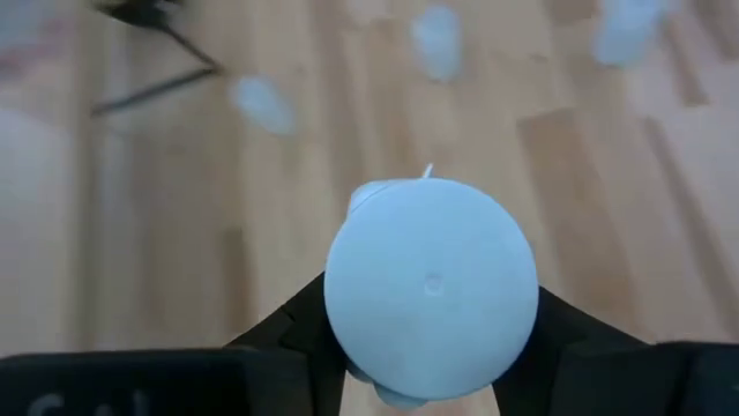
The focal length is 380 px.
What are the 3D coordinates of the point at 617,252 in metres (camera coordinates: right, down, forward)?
(0.183, 0.030, 0.278)

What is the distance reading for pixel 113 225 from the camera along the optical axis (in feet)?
1.368

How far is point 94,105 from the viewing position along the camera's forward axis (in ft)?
1.531

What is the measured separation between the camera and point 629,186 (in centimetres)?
28.5

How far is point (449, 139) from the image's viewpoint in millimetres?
332

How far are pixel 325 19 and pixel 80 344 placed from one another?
1.426 feet

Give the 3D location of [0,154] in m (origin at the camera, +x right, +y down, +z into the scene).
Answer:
(-0.498, -0.078, 0.496)

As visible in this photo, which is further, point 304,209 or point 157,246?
point 157,246

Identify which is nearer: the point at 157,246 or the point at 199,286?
the point at 199,286

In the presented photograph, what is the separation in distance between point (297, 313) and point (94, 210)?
0.474 metres

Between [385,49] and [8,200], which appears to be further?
[8,200]

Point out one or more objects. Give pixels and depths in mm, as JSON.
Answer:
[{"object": "white bottle", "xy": [430, 290], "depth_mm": 67}]

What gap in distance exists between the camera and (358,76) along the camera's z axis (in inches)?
14.57

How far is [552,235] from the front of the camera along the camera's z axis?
0.961 ft

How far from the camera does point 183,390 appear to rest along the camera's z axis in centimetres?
3.6

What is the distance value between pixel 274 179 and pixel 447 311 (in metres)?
0.329

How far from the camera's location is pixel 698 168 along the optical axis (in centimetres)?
27.5

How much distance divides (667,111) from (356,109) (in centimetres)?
25.8
